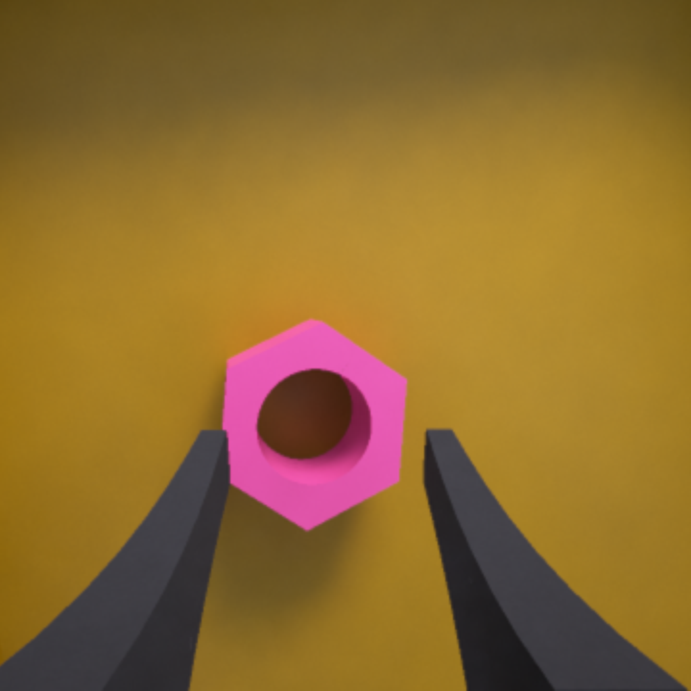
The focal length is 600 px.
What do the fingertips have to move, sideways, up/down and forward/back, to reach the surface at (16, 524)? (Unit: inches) 2.8 inches to the left, then 1.2 inches down, then 0.8 inches forward.
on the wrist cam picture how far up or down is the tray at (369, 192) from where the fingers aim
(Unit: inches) 1.5 inches up.
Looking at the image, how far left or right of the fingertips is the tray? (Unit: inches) 0.4 inches to the right.
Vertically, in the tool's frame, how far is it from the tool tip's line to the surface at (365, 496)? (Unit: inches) 0.8 inches down.
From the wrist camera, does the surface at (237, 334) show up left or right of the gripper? Left.
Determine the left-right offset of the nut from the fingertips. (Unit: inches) 0.2 inches to the right.
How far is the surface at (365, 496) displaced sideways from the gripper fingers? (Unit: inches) 0.3 inches to the right.
